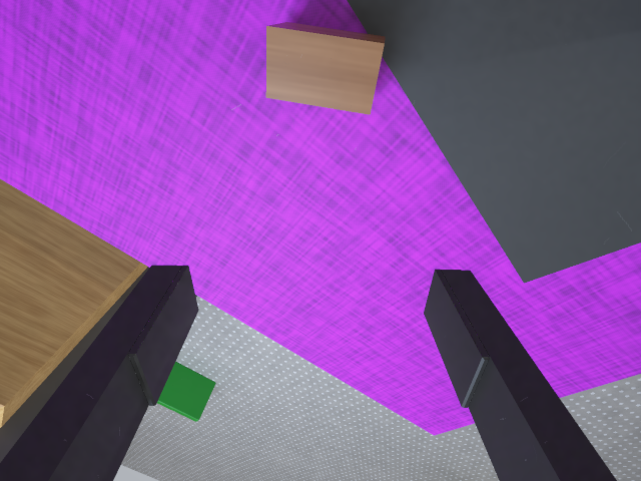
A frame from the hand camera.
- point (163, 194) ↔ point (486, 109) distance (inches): 10.8
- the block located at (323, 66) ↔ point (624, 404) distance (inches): 75.9
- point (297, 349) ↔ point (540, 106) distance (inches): 13.6
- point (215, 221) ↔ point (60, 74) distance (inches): 6.3
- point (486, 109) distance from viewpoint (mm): 210
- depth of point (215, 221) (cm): 30.7
